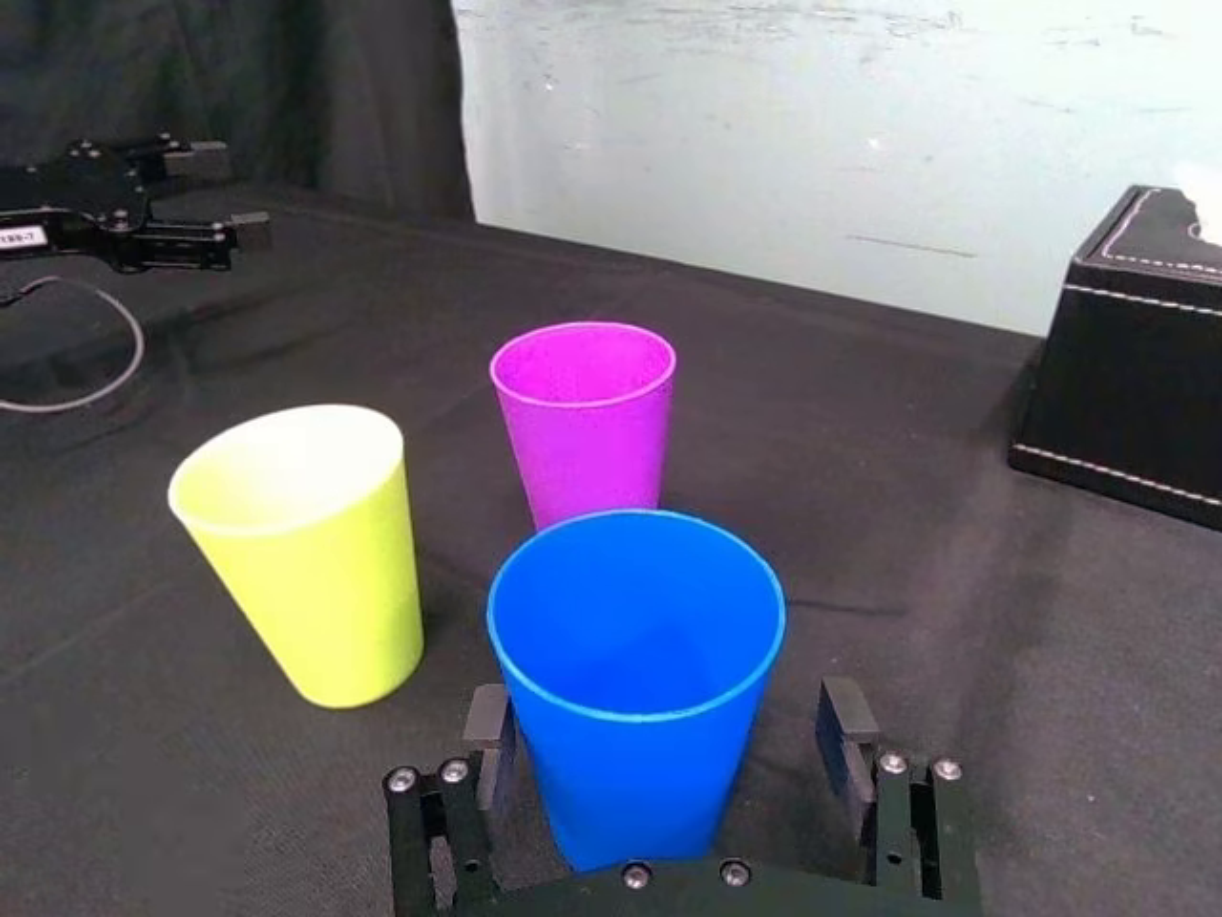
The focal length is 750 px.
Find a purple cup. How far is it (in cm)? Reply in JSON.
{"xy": [583, 386], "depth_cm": 29.7}
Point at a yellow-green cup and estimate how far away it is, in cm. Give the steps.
Position in the image: (291, 501)
Endpoints: (251, 420), (417, 660)
Span in the image = sqrt((417 - 251)^2 + (660 - 420)^2) = 292 px
Actual span ≈ 9.3 cm
Distance = focal length * actual span / span in the image = 750 * 9.3 / 292 = 23.9 cm
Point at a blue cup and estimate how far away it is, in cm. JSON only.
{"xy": [638, 619], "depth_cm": 20.1}
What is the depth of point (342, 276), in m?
0.58
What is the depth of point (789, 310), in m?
0.49
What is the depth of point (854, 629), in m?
0.26
